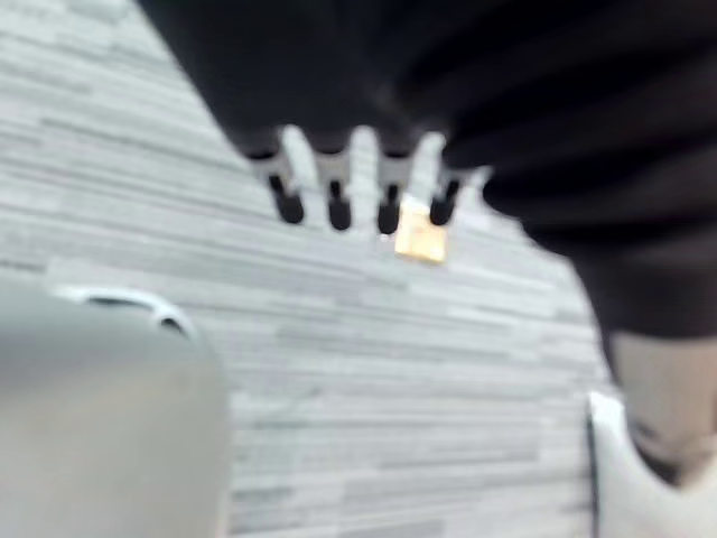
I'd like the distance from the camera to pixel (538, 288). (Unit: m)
0.811 metres.
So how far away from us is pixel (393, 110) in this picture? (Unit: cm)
11.8 centimetres.
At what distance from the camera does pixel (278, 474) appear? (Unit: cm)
52.8 centimetres.
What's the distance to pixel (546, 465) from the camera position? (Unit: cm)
76.2 centimetres.
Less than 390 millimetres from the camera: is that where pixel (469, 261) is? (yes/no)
No.
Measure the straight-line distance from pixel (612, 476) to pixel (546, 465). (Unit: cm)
14.8 centimetres.
